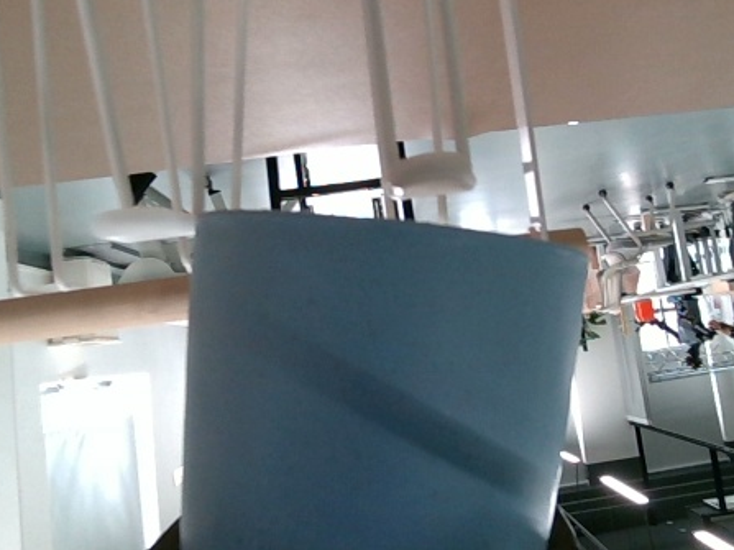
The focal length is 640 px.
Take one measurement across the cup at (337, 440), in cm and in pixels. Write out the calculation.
Actual size ≈ 6.5 cm
Edges: (184, 431), (559, 454)
Size in the image = √((559 - 184)² + (454 - 431)²) = 376 px
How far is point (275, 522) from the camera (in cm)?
9.7
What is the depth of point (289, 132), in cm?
53.2
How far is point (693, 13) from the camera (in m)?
0.417
